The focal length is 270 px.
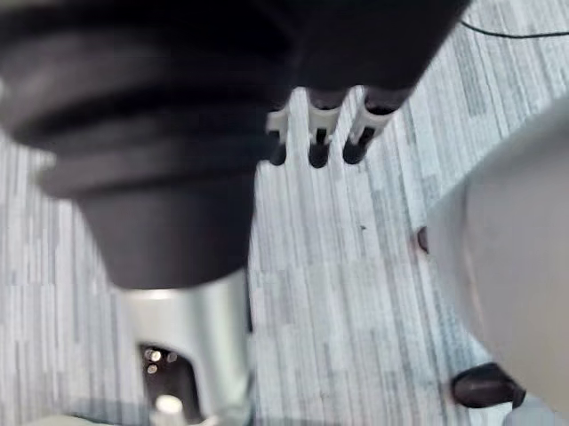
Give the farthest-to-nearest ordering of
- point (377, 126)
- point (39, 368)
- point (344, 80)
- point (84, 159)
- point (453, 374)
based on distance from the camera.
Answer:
point (39, 368)
point (453, 374)
point (377, 126)
point (344, 80)
point (84, 159)

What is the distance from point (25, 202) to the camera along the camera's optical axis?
97.5 cm

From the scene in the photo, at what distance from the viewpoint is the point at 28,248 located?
0.946 meters

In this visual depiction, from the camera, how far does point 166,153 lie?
0.136 ft

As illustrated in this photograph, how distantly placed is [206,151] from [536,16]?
2.907 feet

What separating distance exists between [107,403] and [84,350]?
0.168 m

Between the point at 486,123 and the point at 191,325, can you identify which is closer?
the point at 191,325

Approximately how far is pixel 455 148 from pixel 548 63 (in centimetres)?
25.9

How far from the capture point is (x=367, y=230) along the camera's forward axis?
590 millimetres

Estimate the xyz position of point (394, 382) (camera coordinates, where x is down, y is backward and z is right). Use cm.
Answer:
(32.7, -54.4, 23.7)

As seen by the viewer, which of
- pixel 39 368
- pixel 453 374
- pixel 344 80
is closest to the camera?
pixel 344 80

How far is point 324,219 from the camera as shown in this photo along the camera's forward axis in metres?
0.624

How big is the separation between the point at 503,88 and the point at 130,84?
2.518ft

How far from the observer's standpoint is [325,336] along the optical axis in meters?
0.593

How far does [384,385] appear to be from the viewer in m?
0.547

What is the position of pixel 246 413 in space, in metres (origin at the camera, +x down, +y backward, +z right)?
(0.044, -0.061, -0.007)

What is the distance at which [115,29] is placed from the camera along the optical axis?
0.038 m

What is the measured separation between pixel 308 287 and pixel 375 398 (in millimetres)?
260

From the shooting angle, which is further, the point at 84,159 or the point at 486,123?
the point at 486,123

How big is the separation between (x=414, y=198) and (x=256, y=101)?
23.75 inches

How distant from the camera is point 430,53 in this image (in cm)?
6.4

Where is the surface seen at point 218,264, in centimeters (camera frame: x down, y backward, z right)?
(0.8, -5.1, -1.1)

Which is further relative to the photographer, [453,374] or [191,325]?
[453,374]
